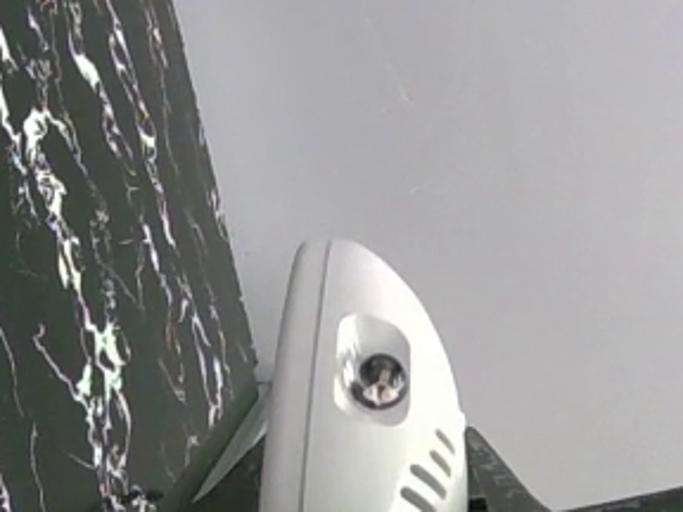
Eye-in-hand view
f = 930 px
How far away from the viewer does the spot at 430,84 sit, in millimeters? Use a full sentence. The camera is separated from the spot at 430,84 by 726 millimeters.
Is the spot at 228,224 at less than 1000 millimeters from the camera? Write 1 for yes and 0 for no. 1
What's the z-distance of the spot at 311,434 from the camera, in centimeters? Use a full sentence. The estimated depth of the spot at 311,434 from the camera is 8.2 centimeters.
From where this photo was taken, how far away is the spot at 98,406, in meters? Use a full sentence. Looking through the camera, the spot at 98,406 is about 0.455 meters away.
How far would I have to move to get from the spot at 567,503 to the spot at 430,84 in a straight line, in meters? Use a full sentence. The 3D distance between the spot at 567,503 and the spot at 430,84 comes to 0.376 meters.
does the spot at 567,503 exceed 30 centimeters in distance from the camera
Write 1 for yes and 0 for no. 1
